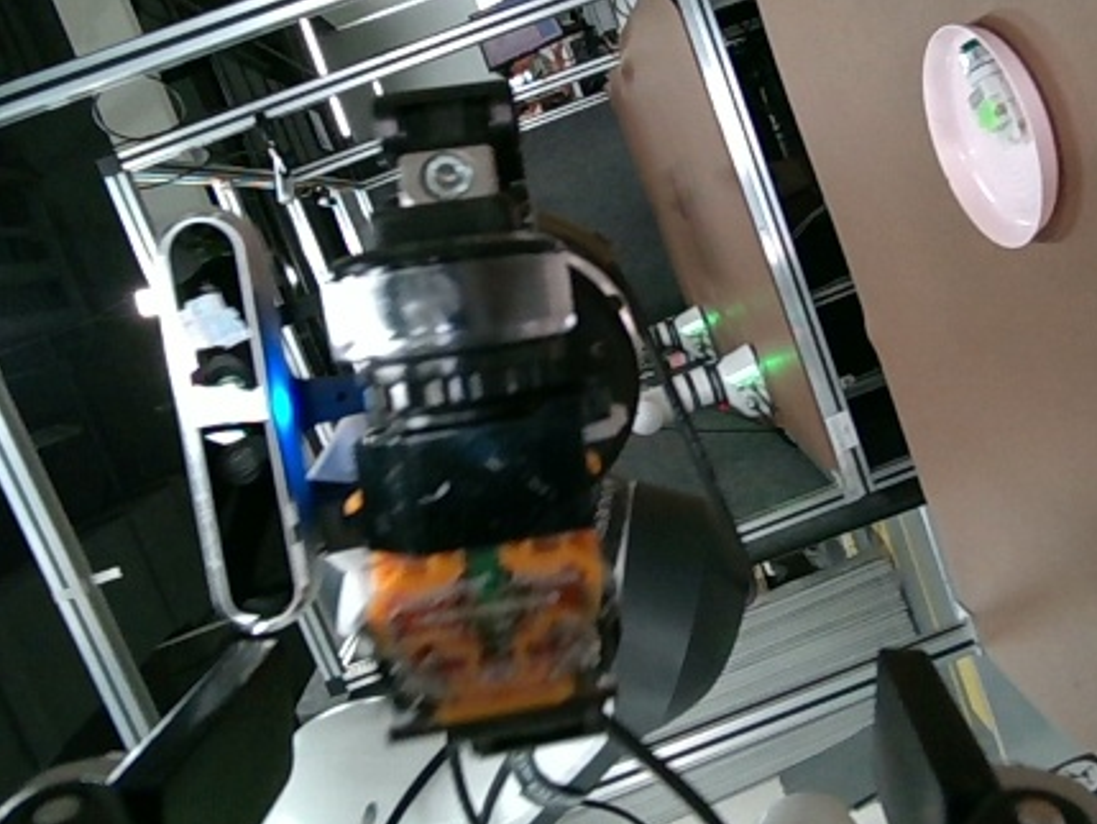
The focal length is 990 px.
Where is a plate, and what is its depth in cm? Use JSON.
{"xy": [985, 106], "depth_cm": 76.0}
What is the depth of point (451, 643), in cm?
21.9
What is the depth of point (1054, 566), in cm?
102.4
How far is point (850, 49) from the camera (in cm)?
106.7
